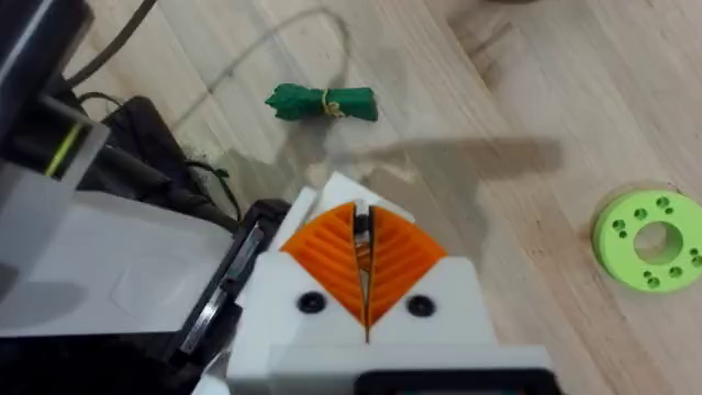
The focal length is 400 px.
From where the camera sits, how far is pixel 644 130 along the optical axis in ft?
1.130

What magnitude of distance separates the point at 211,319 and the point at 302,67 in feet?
0.855

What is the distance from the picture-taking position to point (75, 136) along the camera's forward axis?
0.412 ft

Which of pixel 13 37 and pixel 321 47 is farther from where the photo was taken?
pixel 321 47

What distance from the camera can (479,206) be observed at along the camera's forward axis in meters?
0.375

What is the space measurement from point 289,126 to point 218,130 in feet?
0.246

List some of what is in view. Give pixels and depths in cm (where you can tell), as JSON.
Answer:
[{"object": "thin screw", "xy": [359, 225]}, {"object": "vegetable", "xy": [322, 103], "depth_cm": 36.2}]

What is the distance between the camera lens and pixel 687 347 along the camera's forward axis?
36.0 centimetres

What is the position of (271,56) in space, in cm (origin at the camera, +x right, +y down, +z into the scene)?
(-7.7, -13.8, 39.0)

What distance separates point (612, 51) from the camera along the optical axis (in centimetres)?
34.1

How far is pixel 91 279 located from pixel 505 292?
33.8 centimetres

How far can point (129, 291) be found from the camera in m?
0.173

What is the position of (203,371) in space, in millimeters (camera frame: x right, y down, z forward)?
(-81, 96, 224)

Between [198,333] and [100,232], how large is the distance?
0.080 metres

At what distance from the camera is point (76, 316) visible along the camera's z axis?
0.159 m

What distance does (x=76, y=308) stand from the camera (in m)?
0.158

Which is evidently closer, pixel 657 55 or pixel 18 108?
pixel 18 108

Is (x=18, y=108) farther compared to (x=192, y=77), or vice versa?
(x=192, y=77)
